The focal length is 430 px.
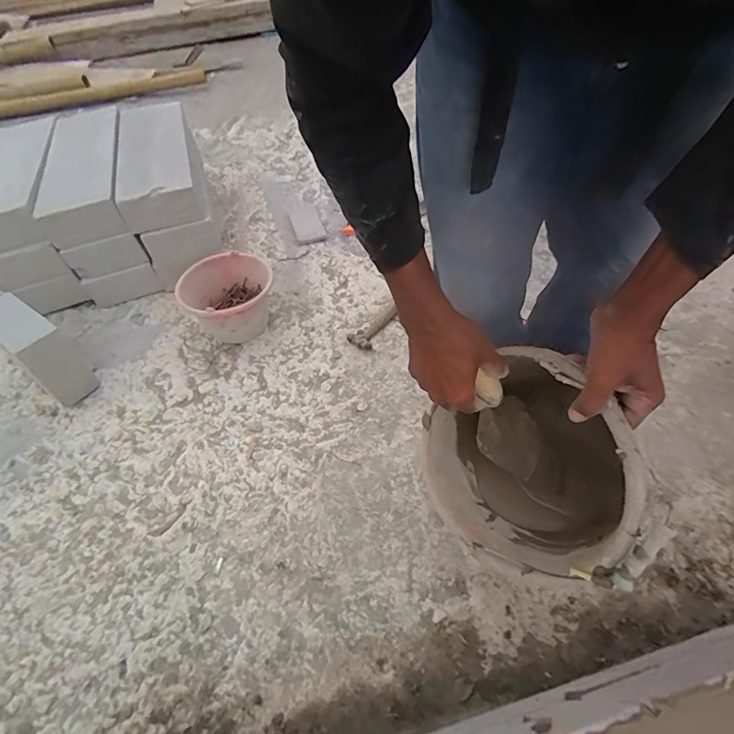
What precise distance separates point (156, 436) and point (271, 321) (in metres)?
0.436

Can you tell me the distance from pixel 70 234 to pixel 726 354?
166.8 cm

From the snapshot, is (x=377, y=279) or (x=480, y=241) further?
(x=377, y=279)

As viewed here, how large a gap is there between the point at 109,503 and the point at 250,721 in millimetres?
519

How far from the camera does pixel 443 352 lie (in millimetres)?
437

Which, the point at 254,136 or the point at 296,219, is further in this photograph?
the point at 254,136

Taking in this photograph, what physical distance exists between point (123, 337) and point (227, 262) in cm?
36.8

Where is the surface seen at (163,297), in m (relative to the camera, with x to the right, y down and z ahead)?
(-0.630, -0.215, 1.341)

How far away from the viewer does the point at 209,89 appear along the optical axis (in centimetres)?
240.7

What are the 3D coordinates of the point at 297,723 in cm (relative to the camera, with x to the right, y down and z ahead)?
(-11.1, 57.1, 69.6)

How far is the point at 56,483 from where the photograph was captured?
0.971 metres

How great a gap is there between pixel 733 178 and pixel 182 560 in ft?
3.242

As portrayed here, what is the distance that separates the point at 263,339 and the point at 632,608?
3.320ft

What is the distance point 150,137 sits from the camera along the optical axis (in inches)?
54.51

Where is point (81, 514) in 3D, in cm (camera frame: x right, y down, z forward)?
(-60.9, 31.4, 92.6)

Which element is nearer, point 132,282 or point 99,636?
point 99,636

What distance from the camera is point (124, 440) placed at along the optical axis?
1037mm

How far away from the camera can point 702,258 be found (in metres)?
0.366

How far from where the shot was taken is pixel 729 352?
1.028 m

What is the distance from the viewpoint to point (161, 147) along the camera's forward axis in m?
1.323

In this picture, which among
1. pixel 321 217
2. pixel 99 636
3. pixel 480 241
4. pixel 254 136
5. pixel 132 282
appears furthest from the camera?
pixel 254 136

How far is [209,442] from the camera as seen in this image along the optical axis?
102.4 centimetres

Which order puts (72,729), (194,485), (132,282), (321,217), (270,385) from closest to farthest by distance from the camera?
(72,729) < (194,485) < (270,385) < (132,282) < (321,217)
